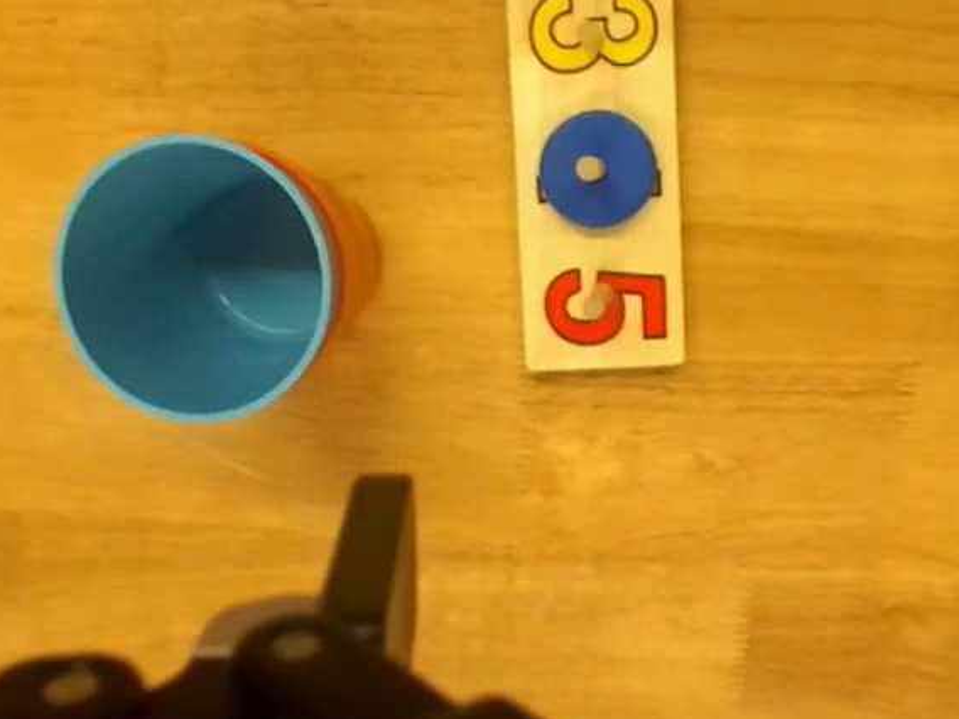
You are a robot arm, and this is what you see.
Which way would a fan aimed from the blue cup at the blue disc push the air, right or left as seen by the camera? right
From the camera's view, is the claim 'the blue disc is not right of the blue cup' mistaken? yes
